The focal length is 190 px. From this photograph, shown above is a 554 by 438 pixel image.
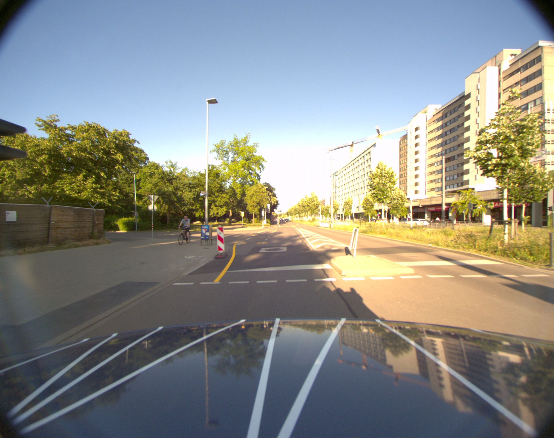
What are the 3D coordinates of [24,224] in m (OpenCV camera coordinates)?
(-11.16, 0.15, 8.58)

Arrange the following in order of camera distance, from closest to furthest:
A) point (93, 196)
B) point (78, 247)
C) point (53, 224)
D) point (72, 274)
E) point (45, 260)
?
1. point (72, 274)
2. point (45, 260)
3. point (53, 224)
4. point (78, 247)
5. point (93, 196)

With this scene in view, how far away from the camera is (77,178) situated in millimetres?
12684

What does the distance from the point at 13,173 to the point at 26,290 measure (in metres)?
11.4

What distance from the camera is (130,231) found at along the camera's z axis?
28.9 metres

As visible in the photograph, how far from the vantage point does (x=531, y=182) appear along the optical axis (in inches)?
656

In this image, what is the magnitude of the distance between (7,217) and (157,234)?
15318mm

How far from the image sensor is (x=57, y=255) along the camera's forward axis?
8.87 m

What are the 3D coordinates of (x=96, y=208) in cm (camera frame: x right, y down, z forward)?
(-1202, -86, 1291)

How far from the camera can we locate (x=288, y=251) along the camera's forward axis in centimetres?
994

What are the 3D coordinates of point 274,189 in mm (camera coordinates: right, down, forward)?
(-1284, -10711, 66595)

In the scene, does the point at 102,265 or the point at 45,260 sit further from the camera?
the point at 45,260

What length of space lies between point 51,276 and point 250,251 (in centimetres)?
693

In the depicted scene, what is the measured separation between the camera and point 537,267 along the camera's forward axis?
18.5ft

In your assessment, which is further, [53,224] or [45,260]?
[53,224]

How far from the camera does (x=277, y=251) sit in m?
9.98

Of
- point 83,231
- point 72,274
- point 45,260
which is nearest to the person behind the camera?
point 72,274

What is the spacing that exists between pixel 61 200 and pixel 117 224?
22.3m

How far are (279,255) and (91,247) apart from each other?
35.9 ft

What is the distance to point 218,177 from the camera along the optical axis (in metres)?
44.1

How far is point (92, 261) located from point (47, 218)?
432 centimetres

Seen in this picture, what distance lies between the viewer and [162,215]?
36592mm
